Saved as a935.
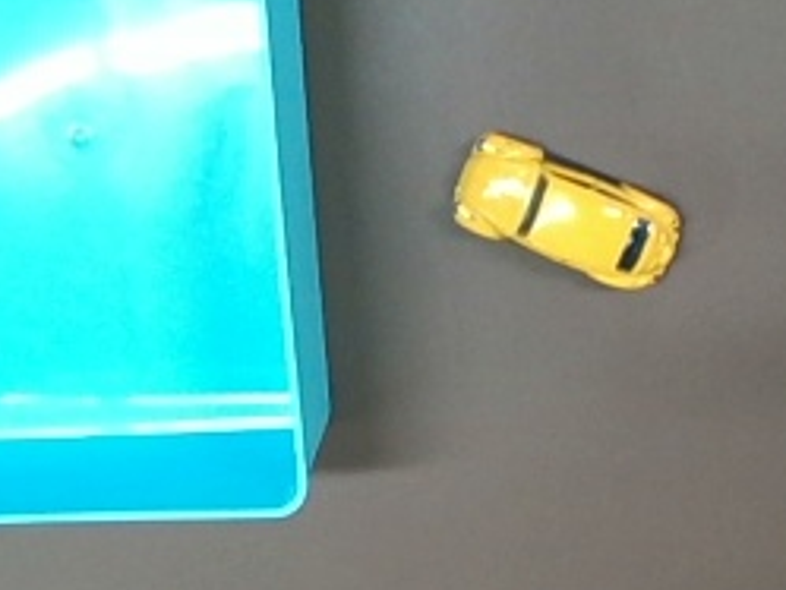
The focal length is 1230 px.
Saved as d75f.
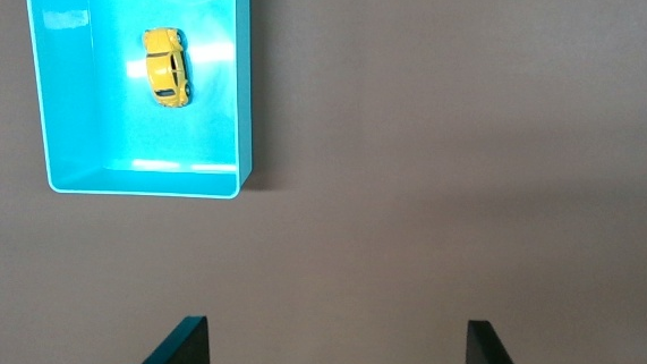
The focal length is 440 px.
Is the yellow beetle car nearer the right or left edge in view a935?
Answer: right
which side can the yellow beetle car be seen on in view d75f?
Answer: left
